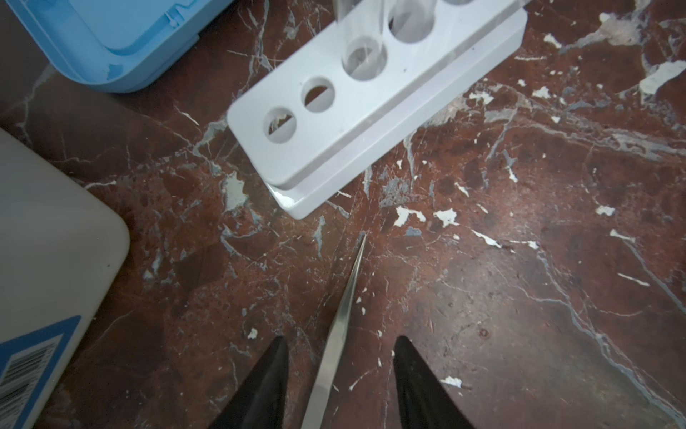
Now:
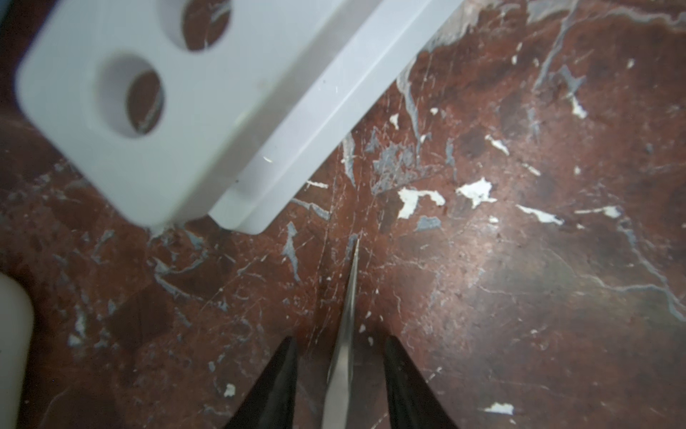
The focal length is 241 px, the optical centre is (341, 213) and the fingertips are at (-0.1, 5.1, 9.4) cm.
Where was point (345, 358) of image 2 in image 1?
[343, 322]
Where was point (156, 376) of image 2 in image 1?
[200, 313]
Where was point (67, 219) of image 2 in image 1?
[171, 188]
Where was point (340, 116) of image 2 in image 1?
[366, 155]
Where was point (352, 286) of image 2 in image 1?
[356, 267]
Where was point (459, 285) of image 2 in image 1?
[429, 278]
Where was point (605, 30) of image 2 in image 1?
[529, 134]
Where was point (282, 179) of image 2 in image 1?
[323, 186]
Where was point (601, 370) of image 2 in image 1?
[526, 360]
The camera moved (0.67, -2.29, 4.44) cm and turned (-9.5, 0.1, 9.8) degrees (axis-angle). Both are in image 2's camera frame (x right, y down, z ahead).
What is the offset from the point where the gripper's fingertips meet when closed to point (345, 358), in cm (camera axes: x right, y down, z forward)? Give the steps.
Same point in image 1: (343, 322)
Lens distortion: small
Corrected for the turn = (343, 322) rotated by (9.5, -0.1, -9.8) degrees = (357, 275)
Disparity in y = 275 − 358 = -83 px
Pixels from centre = 275 − 213 = 62 px
Depth = (focal length × move down − pixels from centre × move ahead) ÷ disparity = (241 × (-2.29) − 62 × 4.44) ÷ (-83) = (-551.89 − 275.28) ÷ (-83) = -827.17 ÷ (-83) = 10.0 cm
Right of the camera ≈ 0.1 cm
Down from the camera ≈ 5.6 cm
From the fingertips = (right, down, depth) − fingertips = (0.1, 5.6, 10.0) − (-0.1, 5.1, 9.4) = (0.2, 0.5, 0.6) cm
If I closed now, would that point be between the fingertips? yes
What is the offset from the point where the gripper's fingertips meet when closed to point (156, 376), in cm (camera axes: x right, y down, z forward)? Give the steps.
Same point in image 1: (200, 313)
Lens distortion: small
Corrected for the turn = (200, 313) rotated by (9.5, -0.1, -9.8) degrees = (222, 290)
Disparity in y = 290 − 376 = -86 px
Pixels from centre = 290 − 213 = 77 px
Depth = (focal length × move down − pixels from centre × move ahead) ÷ disparity = (241 × (-2.29) − 77 × 4.44) ÷ (-86) = (-551.89 − 341.88) ÷ (-86) = -893.77 ÷ (-86) = 10.4 cm
Right of the camera ≈ -8.0 cm
Down from the camera ≈ 6.6 cm
From the fingertips = (right, down, depth) − fingertips = (-8.0, 6.6, 10.4) − (-0.1, 5.1, 9.4) = (-7.9, 1.5, 1.0) cm
If I closed now, would that point be between the fingertips? no
